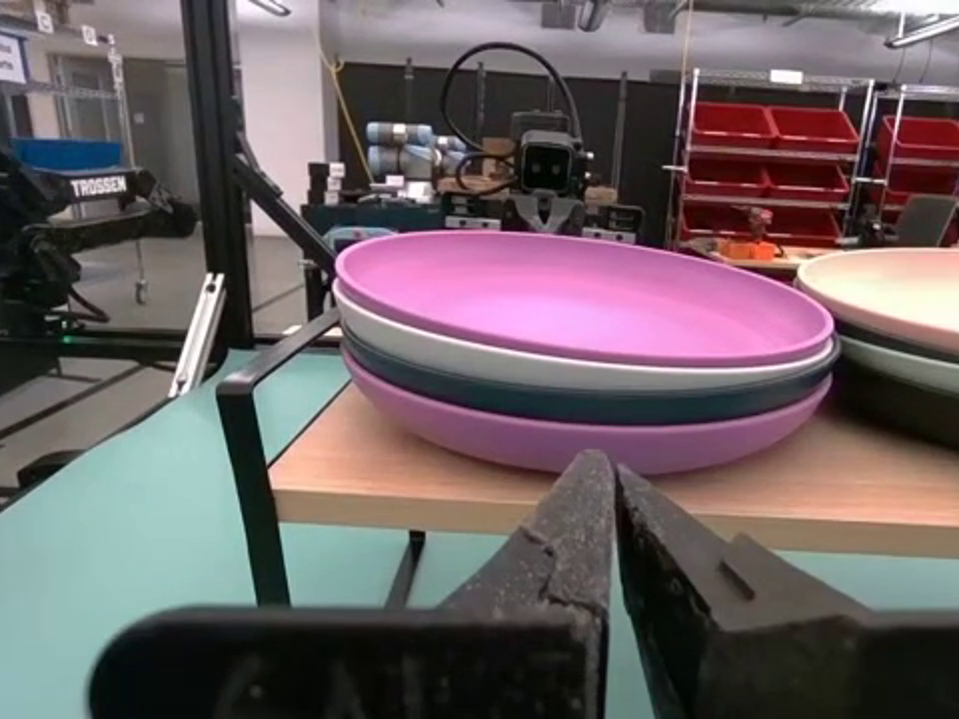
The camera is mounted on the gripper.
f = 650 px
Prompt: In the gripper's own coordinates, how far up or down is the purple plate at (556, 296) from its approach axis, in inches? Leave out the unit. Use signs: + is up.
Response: -1.0

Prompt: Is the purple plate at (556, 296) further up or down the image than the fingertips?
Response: up

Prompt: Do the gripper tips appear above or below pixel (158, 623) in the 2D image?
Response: above

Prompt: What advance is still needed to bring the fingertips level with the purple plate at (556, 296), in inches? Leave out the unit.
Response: 8.4

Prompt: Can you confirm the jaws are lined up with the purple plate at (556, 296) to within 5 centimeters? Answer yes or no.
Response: yes

